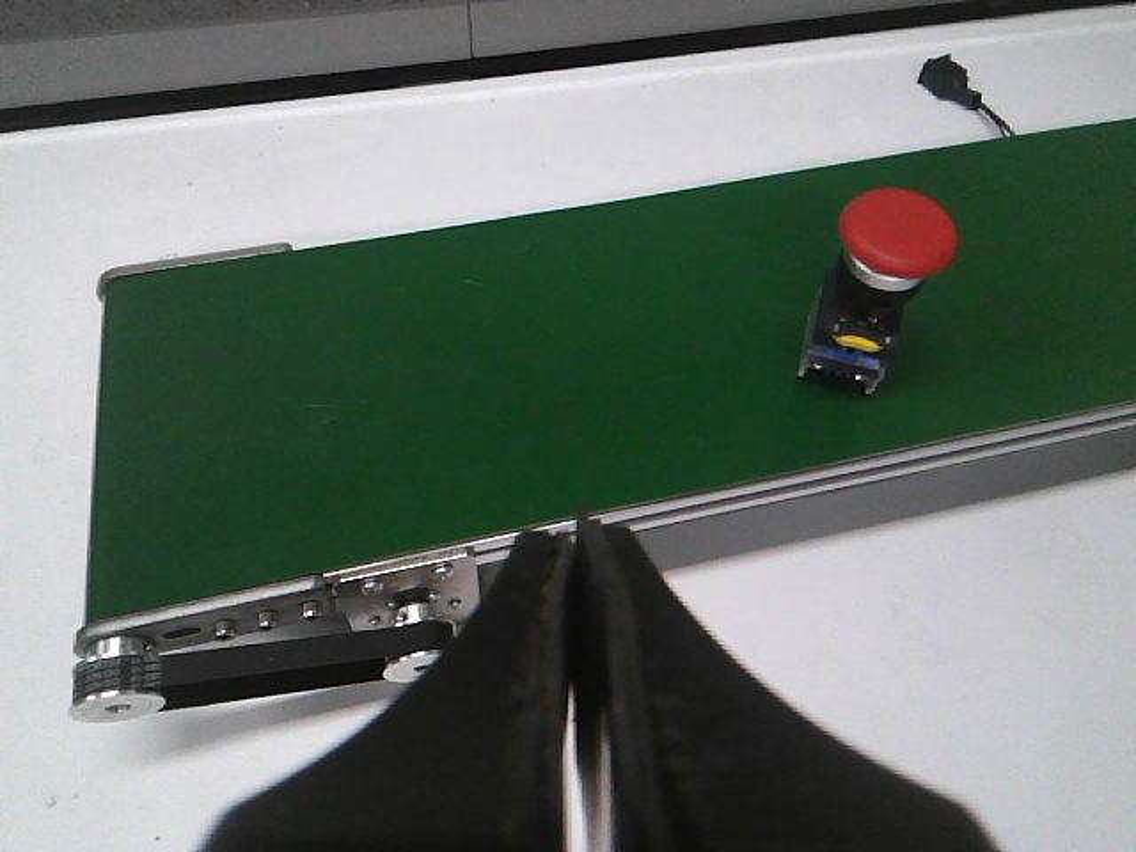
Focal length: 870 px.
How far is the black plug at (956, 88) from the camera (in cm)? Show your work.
Real size ≈ 4.1 cm
Edge pixels: (927, 63), (978, 107)
Size in the image = √((978 − 927)² + (107 − 63)²) = 67 px
Depth = focal length × real size / size in the image = 870 × 4.1 / 67 = 53.2 cm
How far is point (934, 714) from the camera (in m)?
0.346
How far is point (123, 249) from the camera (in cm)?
46.1
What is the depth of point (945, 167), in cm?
41.1
